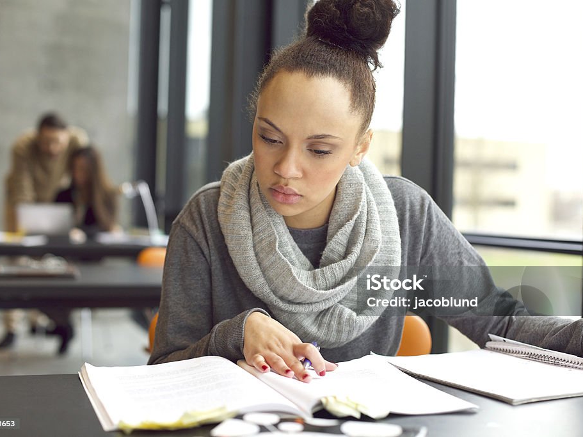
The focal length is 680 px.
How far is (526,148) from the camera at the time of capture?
218 centimetres

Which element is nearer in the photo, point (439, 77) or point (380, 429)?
point (380, 429)

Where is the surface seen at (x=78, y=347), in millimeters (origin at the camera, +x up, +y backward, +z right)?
(-952, -5027, -1569)

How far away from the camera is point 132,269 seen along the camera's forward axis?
3.14m

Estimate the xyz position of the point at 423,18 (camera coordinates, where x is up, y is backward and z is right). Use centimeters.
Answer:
(71, -241, 47)

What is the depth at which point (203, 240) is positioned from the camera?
1.37 meters

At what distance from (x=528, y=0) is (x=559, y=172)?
587mm

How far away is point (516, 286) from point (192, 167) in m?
4.70

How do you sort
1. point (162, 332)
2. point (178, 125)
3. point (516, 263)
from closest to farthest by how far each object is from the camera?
point (162, 332)
point (516, 263)
point (178, 125)

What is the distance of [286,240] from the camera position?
1.33 meters

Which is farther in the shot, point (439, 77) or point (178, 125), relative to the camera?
point (178, 125)

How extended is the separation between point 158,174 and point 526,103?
4.84 metres

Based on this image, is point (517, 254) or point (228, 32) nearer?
point (517, 254)

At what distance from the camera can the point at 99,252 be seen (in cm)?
411

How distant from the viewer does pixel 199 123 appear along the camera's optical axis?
5521 mm

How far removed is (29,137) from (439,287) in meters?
4.49

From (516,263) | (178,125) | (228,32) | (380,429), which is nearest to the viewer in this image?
(380,429)

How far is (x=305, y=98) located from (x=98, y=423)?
2.13ft

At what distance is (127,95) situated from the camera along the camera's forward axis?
6.53 metres

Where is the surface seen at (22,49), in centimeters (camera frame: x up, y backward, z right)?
(153, -619, -244)

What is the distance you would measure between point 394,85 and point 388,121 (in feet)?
0.45

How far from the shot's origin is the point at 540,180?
6.92 feet

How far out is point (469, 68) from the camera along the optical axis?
7.93 ft
